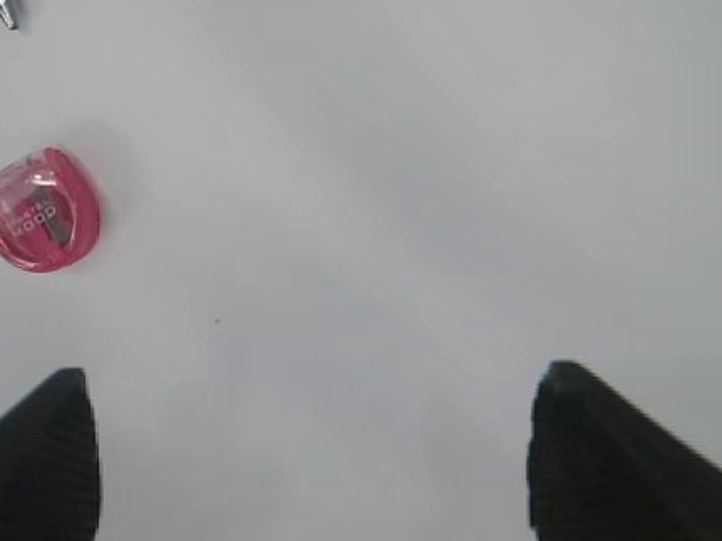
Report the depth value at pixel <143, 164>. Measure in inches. around 12 in
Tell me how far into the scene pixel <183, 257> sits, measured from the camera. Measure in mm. around 300 mm
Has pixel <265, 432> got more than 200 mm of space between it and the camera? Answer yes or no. yes
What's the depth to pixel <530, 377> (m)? around 0.31 m
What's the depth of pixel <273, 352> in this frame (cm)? around 30 cm
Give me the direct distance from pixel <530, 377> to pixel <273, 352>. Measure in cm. around 9 cm
